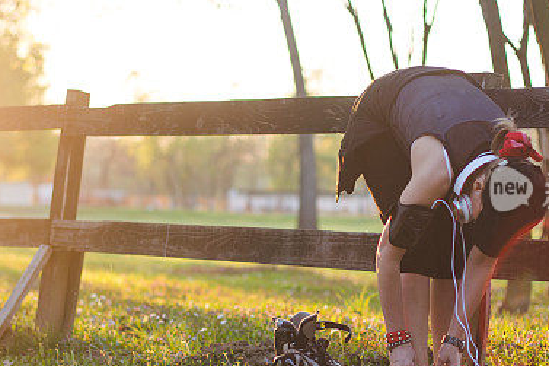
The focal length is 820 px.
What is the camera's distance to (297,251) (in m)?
4.73

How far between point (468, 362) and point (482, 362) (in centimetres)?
14

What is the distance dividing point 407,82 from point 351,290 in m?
7.56

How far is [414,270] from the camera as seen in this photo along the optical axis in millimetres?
4012

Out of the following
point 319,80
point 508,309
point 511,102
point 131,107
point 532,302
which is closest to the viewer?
point 511,102

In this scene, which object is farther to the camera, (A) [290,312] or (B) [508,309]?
(B) [508,309]

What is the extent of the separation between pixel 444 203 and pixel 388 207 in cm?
54

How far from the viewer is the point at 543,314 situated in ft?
27.2

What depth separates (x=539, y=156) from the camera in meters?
3.56

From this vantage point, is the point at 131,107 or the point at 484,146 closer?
the point at 484,146

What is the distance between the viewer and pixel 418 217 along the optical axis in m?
3.60

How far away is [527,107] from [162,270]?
12994 millimetres

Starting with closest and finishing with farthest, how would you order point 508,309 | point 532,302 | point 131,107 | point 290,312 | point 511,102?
point 511,102 → point 131,107 → point 290,312 → point 508,309 → point 532,302

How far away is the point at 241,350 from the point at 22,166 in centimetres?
5363

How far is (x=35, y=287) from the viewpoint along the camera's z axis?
9755 mm

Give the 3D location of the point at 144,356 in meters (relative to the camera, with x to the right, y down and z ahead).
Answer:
(-0.82, 1.09, 5.14)

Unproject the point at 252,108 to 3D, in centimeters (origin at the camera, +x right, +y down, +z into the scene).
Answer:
(-13, -45, 498)

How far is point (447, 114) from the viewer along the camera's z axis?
12.2ft

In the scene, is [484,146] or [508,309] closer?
[484,146]

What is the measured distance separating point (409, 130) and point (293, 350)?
129cm

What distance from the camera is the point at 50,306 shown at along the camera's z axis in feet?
18.4

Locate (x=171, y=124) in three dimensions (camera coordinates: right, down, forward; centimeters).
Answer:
(-67, -37, 528)

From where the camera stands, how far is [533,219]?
358 cm
